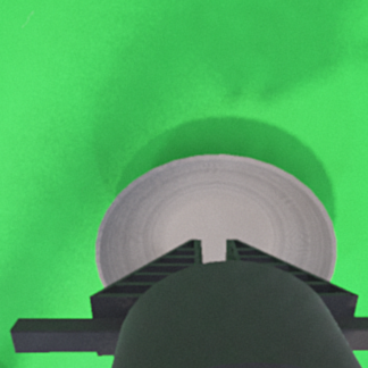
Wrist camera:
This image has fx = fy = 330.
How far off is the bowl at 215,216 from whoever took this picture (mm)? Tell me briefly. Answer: Roughly 256 mm.
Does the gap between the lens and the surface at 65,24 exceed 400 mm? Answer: no
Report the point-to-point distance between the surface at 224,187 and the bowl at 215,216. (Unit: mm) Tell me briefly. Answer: ~26 mm
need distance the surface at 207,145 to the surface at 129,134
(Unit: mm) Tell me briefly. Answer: Roughly 55 mm in a straight line.
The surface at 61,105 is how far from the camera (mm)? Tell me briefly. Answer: 230 mm.
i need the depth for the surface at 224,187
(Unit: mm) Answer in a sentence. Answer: It's roughly 244 mm from the lens.
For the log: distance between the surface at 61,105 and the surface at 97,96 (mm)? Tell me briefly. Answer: Around 25 mm.
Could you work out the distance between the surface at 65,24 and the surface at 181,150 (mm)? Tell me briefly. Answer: About 105 mm apart.
